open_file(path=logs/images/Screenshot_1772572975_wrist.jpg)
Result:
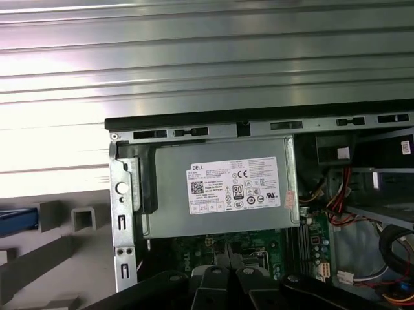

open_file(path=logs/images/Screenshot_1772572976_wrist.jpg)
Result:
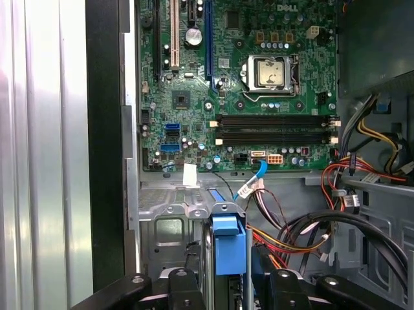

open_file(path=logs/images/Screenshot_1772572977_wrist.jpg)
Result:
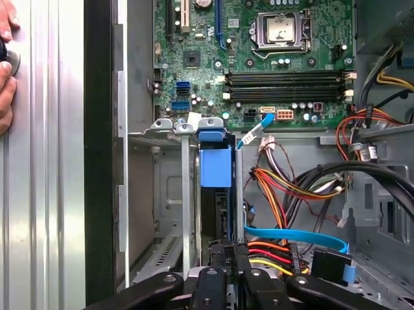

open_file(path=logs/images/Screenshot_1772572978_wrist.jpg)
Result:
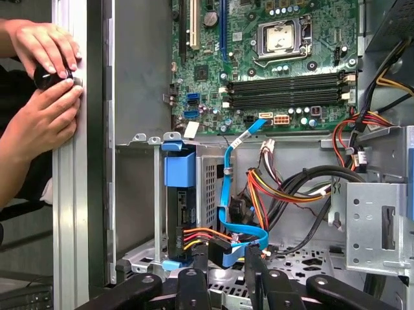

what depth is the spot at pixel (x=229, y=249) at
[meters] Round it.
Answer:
0.15 meters
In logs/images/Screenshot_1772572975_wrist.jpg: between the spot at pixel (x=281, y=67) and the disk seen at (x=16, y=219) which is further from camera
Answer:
the spot at pixel (x=281, y=67)
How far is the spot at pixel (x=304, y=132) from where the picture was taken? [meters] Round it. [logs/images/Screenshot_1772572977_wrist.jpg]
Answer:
0.32 meters
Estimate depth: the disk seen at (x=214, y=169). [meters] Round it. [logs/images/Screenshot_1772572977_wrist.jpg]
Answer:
0.18 meters
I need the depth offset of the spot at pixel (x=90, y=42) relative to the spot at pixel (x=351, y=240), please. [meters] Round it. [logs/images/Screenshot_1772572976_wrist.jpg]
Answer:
-0.14 meters
